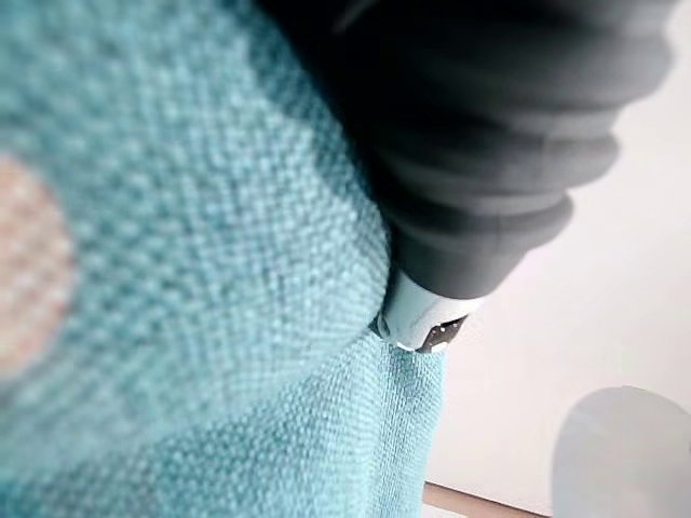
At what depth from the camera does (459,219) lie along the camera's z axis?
0.067 metres

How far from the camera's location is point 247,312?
2.43 inches

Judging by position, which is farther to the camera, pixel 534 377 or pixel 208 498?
pixel 534 377

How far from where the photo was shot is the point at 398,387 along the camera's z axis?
0.121 meters

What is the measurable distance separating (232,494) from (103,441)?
0.027 metres

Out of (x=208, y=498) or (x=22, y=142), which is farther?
(x=208, y=498)

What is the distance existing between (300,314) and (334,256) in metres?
0.014

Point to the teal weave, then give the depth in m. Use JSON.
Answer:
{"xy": [162, 324], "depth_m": 0.056}

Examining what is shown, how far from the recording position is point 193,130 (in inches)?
2.01

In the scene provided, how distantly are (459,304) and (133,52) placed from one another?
0.255ft

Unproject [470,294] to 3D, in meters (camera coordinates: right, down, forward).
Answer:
(0.029, 0.007, 0.080)

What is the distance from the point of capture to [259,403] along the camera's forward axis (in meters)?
0.075

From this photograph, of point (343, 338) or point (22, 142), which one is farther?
point (343, 338)

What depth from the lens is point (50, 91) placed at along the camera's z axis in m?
0.041

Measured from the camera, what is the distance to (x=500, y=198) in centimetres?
6.2

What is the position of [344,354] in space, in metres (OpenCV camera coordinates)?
(-0.002, 0.023, 0.087)

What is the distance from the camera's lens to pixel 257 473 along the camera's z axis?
72 mm

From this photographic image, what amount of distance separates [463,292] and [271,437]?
0.188ft
